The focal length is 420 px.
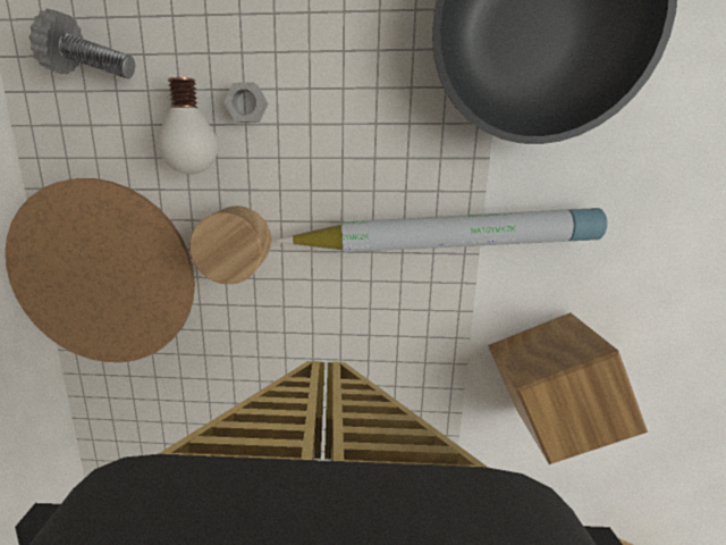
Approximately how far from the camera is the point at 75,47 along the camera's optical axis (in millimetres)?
166

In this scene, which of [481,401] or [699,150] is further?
[481,401]

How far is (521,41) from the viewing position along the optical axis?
0.596 ft

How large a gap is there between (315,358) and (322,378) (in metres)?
0.113

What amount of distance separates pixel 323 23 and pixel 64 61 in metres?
0.114

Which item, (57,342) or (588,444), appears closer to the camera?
(588,444)

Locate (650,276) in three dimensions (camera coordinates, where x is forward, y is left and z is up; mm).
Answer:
(218, -139, -2)

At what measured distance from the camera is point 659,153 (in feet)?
0.661

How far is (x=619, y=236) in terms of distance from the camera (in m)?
0.212

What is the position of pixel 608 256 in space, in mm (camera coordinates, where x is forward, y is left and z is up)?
(215, -117, 8)

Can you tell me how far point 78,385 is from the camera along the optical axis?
231 mm

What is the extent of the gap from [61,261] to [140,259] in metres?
0.043

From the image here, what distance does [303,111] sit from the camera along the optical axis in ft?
0.627

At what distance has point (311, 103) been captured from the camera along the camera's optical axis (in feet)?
0.624

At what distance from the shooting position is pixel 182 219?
0.671 ft

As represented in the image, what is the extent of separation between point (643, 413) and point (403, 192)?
7.02 inches

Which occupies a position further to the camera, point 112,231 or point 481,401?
point 481,401
